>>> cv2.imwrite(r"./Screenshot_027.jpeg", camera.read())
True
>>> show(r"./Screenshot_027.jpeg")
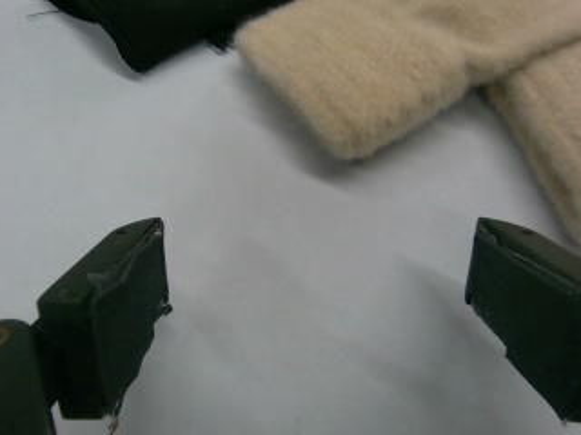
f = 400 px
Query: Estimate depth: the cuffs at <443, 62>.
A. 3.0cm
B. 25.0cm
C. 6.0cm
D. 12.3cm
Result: D.
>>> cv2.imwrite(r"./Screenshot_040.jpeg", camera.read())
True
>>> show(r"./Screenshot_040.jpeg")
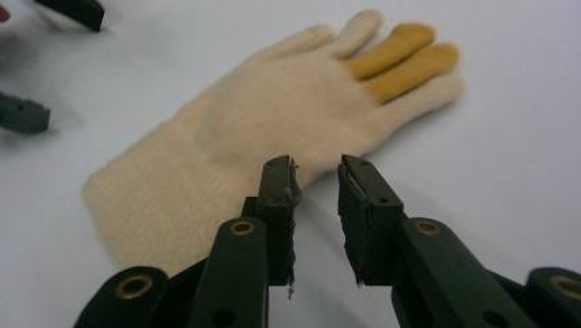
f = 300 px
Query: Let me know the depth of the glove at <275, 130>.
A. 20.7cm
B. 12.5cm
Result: B.
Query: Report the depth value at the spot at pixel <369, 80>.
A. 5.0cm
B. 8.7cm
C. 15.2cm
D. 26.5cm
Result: C.
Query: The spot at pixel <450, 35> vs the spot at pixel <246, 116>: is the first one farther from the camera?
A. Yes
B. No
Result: A.
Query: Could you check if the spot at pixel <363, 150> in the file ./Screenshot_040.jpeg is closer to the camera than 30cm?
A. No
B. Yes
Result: B.
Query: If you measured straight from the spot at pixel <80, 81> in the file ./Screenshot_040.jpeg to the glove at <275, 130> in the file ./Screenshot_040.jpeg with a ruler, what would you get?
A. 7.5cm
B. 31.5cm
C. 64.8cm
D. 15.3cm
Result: D.
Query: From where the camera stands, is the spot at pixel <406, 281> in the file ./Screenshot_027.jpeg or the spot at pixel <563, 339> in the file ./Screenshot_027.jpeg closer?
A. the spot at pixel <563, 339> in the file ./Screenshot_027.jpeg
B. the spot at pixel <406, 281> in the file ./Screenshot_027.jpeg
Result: A.
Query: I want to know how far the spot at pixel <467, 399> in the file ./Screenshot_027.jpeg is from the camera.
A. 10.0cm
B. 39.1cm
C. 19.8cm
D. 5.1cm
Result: A.
